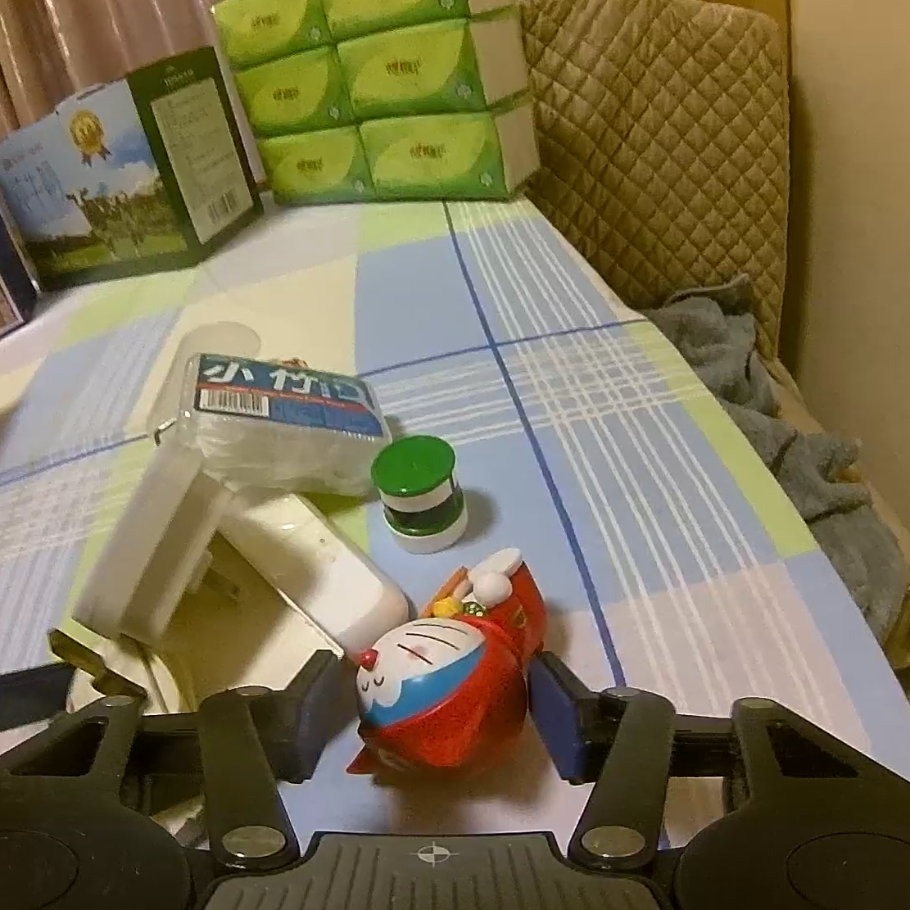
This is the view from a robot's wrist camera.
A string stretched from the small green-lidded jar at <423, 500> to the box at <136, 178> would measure 45.9 centimeters.
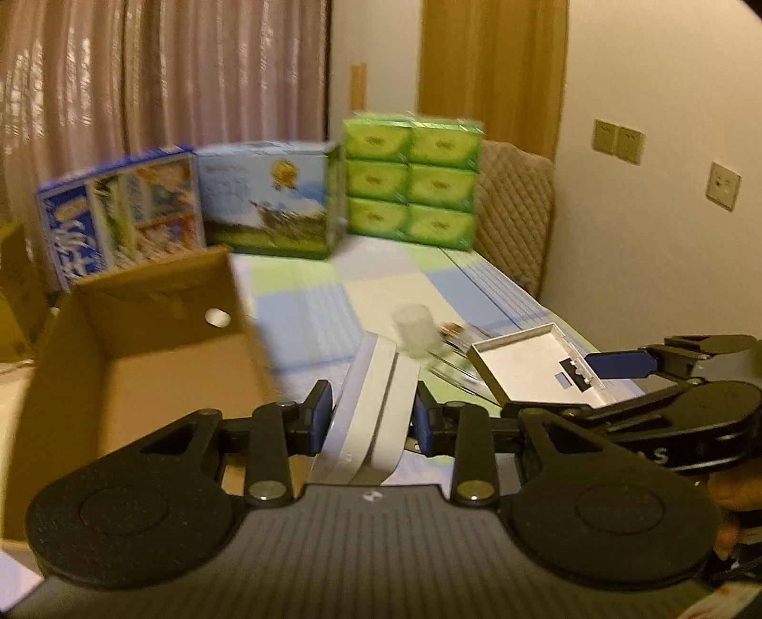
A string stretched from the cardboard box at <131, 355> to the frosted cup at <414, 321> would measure 39.5 centimeters.
